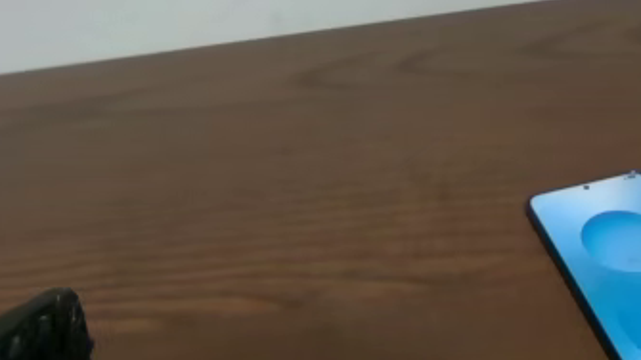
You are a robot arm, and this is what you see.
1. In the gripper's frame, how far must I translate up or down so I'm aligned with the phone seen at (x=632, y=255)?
down: 0.130 metres
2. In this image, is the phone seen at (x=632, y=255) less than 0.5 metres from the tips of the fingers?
yes
